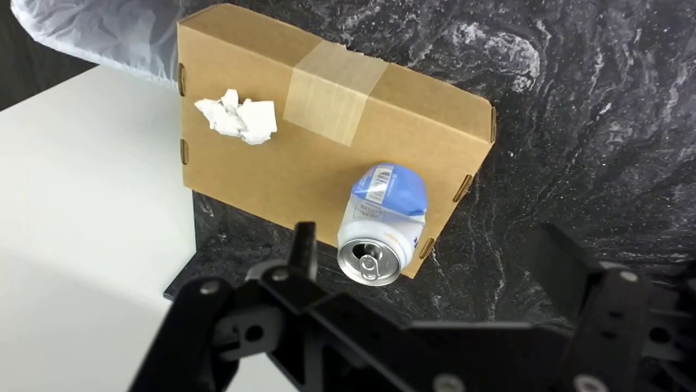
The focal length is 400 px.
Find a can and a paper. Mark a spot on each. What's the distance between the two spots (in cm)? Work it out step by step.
Can: at (383, 224), depth ≈ 32.5 cm
Paper: at (245, 120), depth ≈ 38.7 cm
Difference in the image plane ≈ 16.0 cm
Depth difference = 38.7 − 32.5 = 6.2 cm
Total distance = √(difference in the image plane² + depth difference²) = √(16.0² + 6.2²) = 17.2 cm
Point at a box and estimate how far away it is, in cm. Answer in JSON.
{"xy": [368, 113], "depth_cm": 37.8}
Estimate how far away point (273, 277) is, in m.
0.11
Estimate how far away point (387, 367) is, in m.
0.07
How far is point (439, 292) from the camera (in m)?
0.62
